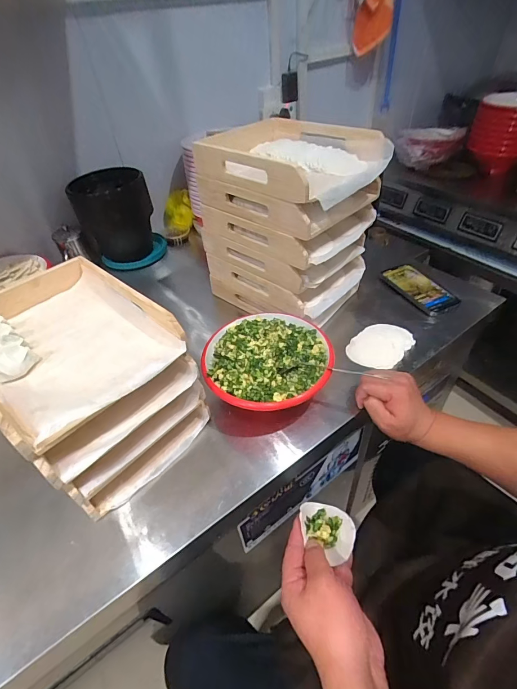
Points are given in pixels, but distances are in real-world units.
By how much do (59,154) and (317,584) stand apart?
1023 mm

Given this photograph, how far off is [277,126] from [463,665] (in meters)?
0.771

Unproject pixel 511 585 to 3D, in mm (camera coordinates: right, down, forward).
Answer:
(205, 196, 285)

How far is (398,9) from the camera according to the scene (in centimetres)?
99.0

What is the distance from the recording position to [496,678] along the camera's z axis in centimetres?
25.1

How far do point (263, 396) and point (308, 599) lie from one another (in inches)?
8.98

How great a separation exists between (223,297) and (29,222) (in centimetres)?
52.5

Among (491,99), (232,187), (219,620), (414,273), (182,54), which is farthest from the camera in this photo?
(491,99)

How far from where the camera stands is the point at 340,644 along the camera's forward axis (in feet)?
0.996

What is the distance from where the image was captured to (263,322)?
0.556 meters

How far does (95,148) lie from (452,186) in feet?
3.759

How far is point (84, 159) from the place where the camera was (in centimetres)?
91.1

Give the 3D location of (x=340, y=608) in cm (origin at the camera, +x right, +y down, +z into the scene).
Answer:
(7.5, 24.2, 32.2)

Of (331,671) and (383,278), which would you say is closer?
(331,671)

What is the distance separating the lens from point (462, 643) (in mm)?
269

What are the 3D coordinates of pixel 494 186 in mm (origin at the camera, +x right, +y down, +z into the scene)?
(807, -543, 1201)

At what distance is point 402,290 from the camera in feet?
2.394

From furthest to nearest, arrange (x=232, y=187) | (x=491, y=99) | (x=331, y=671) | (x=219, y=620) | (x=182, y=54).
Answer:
(x=491, y=99) → (x=182, y=54) → (x=219, y=620) → (x=232, y=187) → (x=331, y=671)

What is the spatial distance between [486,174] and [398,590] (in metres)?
1.291

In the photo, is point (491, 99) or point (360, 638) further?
point (491, 99)

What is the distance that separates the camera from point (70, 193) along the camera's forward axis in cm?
76.8

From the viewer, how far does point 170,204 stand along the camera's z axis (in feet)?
3.251
